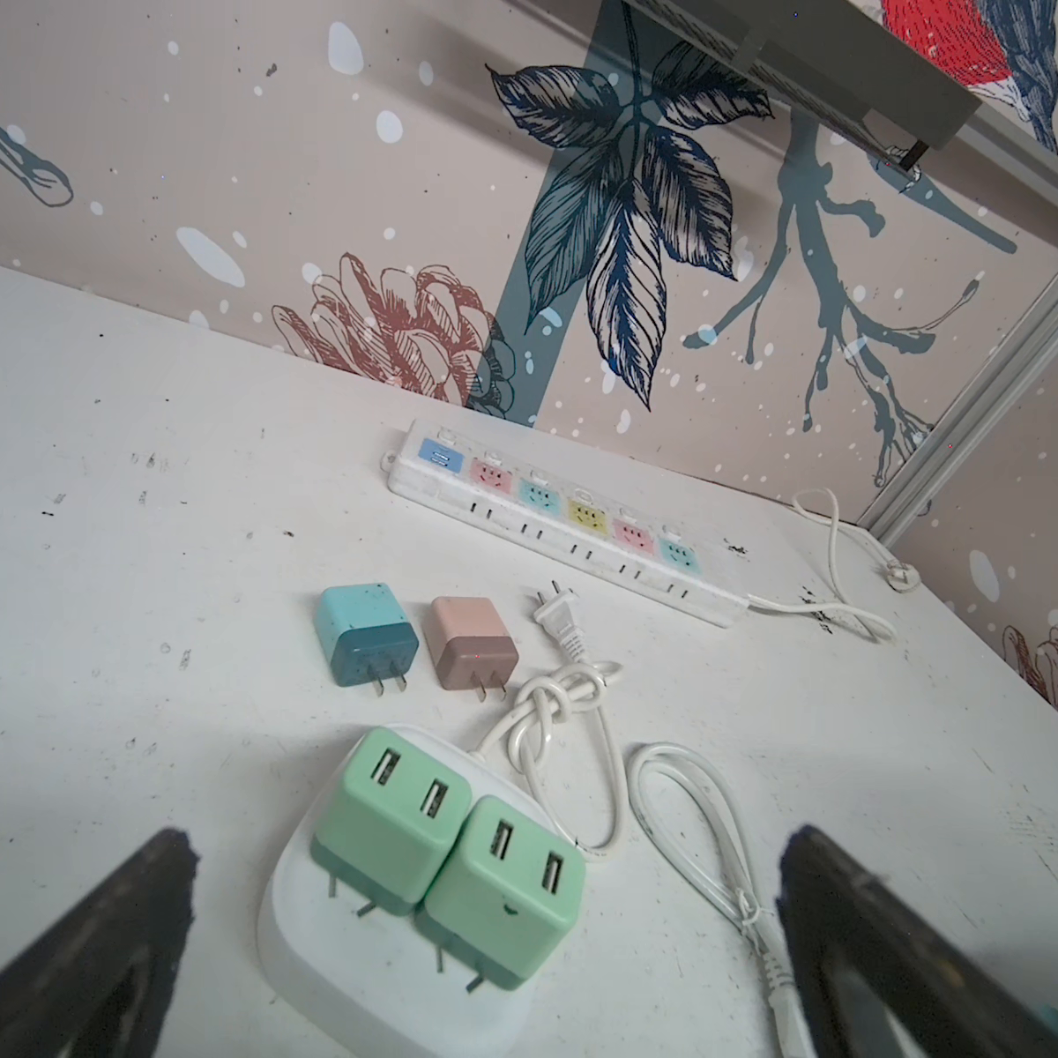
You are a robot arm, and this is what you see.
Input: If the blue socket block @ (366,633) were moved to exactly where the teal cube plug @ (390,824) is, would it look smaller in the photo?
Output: no
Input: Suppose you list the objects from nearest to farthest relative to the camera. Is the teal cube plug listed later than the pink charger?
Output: no
